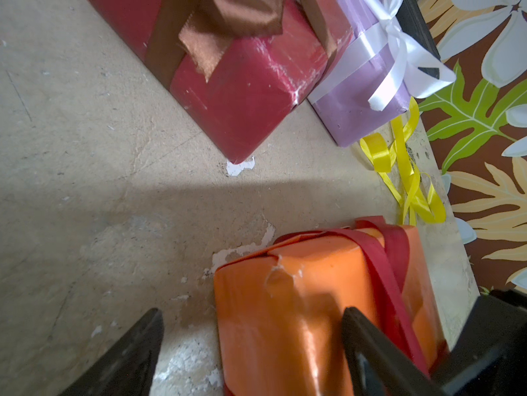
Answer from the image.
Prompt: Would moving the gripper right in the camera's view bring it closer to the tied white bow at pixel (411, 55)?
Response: yes

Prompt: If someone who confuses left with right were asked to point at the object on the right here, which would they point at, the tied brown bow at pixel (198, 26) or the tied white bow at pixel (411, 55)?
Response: the tied brown bow

